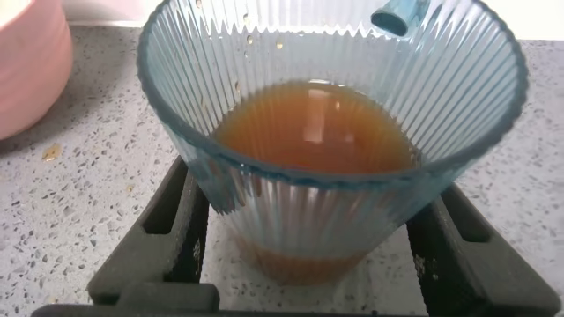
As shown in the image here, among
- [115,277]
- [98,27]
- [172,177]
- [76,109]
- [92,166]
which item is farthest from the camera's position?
[98,27]

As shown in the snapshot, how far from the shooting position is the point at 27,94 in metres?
0.158

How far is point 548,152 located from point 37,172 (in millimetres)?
320

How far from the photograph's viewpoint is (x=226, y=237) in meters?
0.150

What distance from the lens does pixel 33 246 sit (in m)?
0.147

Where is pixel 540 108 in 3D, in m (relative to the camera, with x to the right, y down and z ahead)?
(0.187, -0.038, 0.203)

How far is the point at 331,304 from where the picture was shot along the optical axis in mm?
133

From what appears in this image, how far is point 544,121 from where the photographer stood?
197 millimetres

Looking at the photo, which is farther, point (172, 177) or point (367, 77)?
point (367, 77)

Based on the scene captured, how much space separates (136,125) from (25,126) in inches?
2.47

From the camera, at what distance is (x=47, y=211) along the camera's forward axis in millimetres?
158

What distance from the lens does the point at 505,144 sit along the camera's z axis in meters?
0.185

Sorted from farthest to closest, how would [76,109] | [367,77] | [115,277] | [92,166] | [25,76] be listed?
[76,109] → [92,166] → [25,76] → [367,77] → [115,277]

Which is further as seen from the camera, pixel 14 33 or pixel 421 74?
pixel 14 33

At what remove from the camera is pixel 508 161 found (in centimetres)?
17.8

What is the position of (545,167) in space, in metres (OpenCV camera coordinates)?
(0.164, 0.004, 0.175)

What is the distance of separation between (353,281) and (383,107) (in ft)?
0.274

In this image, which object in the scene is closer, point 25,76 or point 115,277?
point 115,277

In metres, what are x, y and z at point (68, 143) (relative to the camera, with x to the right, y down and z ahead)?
(-0.138, -0.012, 0.185)

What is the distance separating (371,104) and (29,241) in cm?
18.6

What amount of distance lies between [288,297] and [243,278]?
0.076 feet

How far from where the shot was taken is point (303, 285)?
134 mm

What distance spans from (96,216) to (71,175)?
0.036 m
